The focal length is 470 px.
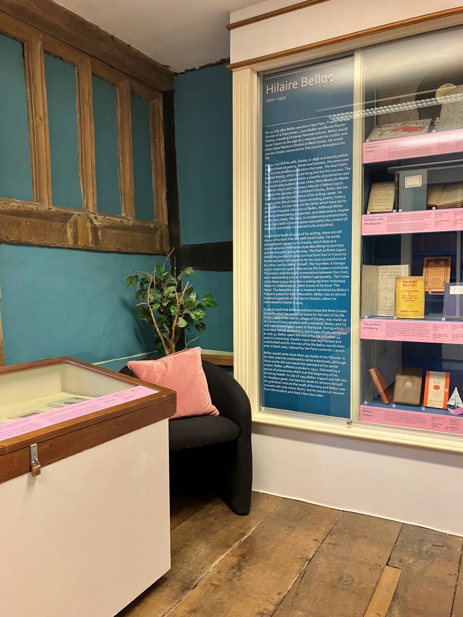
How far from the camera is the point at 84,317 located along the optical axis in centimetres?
291

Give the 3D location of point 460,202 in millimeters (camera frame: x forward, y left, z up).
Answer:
(2322, -1127, 522)

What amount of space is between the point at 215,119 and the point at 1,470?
2.79m

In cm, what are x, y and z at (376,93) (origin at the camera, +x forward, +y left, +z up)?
(247, -76, 113)

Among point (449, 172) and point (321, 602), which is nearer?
point (321, 602)

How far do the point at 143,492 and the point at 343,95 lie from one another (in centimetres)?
218

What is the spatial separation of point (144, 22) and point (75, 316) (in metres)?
1.82

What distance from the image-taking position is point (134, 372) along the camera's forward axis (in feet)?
8.31

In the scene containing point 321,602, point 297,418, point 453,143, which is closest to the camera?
point 321,602

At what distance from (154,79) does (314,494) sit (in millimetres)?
2968

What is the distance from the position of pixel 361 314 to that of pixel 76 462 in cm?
163

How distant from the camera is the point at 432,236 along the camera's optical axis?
2.42 meters

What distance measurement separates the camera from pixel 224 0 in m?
2.60

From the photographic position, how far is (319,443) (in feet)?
8.68

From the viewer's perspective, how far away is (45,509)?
1.46m

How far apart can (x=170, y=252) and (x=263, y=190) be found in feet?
3.61

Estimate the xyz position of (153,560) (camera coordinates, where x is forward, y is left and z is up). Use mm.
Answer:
(1878, 311, -1003)

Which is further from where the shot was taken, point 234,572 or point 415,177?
point 415,177

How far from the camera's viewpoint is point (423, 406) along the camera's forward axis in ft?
8.07

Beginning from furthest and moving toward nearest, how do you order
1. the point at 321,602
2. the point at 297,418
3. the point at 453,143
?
the point at 297,418, the point at 453,143, the point at 321,602

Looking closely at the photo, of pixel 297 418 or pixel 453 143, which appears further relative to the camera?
pixel 297 418

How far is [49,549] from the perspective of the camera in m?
1.48

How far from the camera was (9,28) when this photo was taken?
2.43 metres
